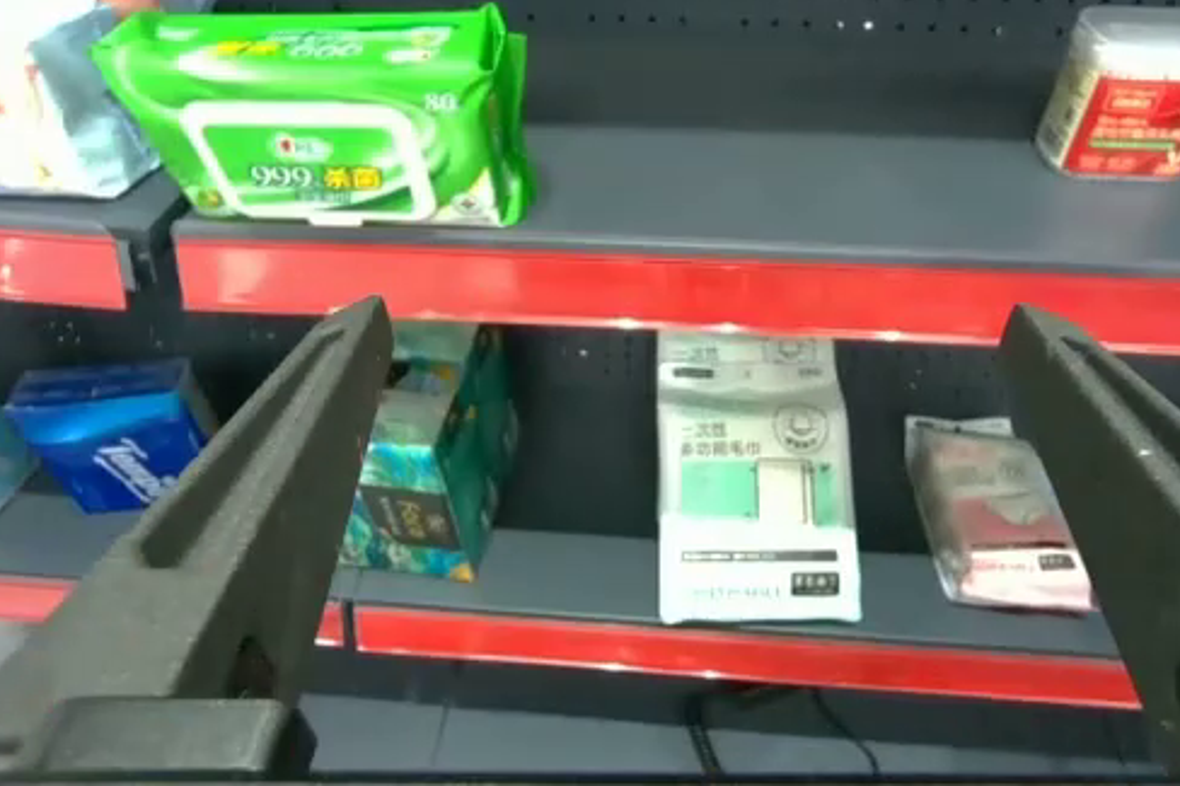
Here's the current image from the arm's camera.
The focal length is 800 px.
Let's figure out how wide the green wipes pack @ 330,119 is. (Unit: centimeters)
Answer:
Roughly 10.9 cm.
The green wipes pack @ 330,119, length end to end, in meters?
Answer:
That's around 0.194 m.
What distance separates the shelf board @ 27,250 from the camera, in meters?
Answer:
It's about 0.486 m away.
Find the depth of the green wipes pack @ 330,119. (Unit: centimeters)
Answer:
38.5 cm from the camera.
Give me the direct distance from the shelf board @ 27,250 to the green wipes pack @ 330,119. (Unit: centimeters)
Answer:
roughly 24.9 cm
